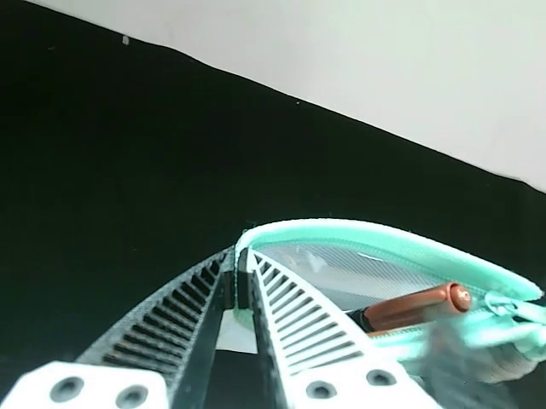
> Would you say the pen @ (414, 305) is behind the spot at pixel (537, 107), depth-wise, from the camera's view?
No.
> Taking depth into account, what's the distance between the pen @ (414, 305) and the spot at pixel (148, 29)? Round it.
I'd say 0.23 m.
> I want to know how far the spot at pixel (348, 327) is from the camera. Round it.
Around 0.09 m.
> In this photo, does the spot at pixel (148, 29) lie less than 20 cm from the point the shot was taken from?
No.
